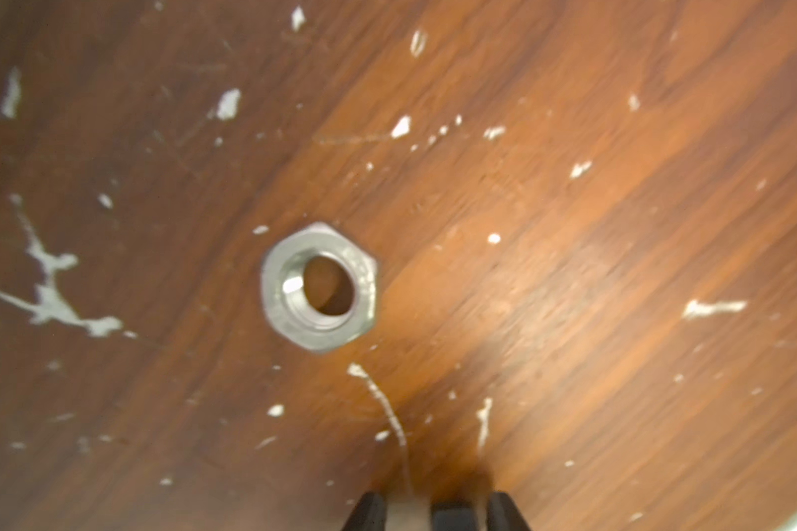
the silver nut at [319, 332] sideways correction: 0.024 metres to the left
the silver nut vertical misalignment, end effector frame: 0.051 metres up
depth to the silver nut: 0.072 metres
